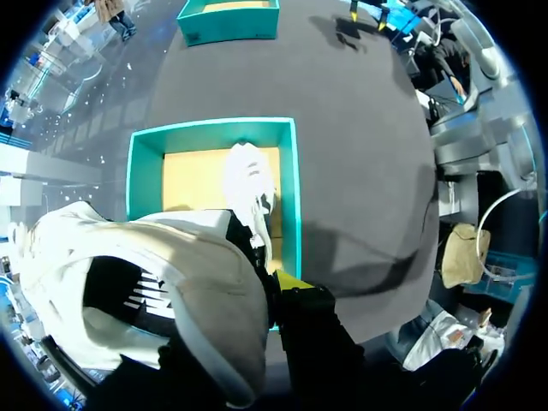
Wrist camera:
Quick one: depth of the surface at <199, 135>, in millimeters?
Roughly 306 millimeters
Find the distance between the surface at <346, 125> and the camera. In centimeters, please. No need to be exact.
Roughly 43 centimeters
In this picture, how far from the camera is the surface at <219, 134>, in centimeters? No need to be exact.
Roughly 31 centimeters
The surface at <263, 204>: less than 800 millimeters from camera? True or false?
True
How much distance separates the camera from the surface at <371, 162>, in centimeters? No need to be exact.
Roughly 43 centimeters
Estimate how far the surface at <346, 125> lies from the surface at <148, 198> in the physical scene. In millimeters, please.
Roughly 516 millimeters
